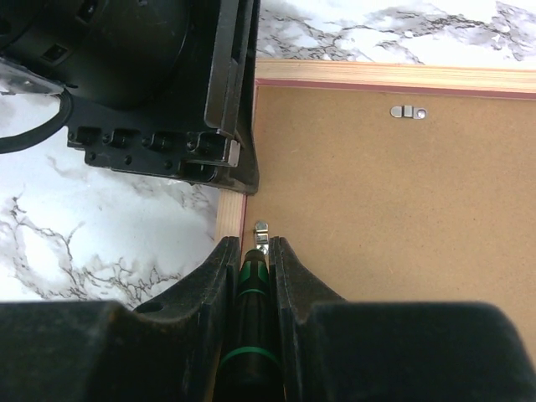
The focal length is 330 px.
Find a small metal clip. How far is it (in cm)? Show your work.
Pixel: (410, 112)
Endpoints: (390, 110), (426, 113)
Size in the image = √((426 − 390)² + (113 − 110)²) = 36 px
Physical size ≈ 2.4 cm
Distance from the camera = focal length × physical size ÷ size in the image = 330 × 2.4 ÷ 36 = 22.0 cm
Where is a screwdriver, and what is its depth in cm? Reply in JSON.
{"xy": [248, 376], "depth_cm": 7.6}
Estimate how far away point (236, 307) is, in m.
0.102
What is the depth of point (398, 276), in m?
0.201
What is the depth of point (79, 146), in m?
0.140
